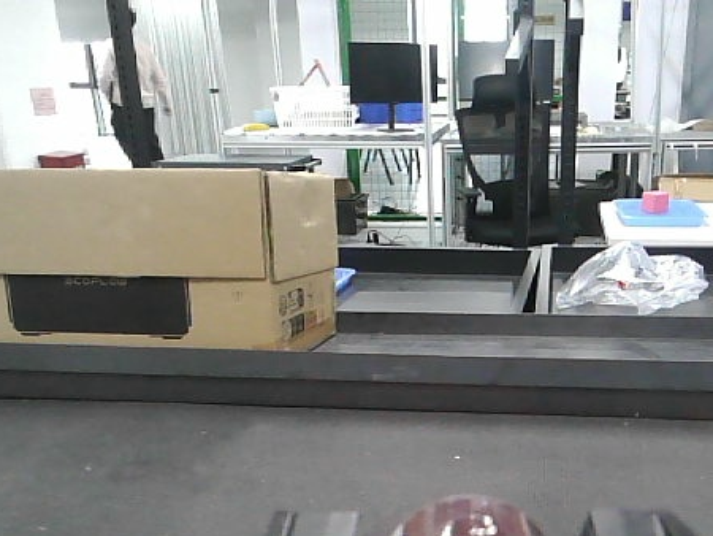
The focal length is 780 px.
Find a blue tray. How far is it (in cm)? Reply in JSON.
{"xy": [685, 213], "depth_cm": 217.0}
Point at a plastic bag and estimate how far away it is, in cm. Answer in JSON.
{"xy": [621, 276], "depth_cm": 160.8}
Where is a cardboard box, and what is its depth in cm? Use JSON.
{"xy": [146, 257], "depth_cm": 95.8}
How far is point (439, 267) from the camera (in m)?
1.82
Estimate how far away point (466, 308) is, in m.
1.58
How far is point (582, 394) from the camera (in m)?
0.93
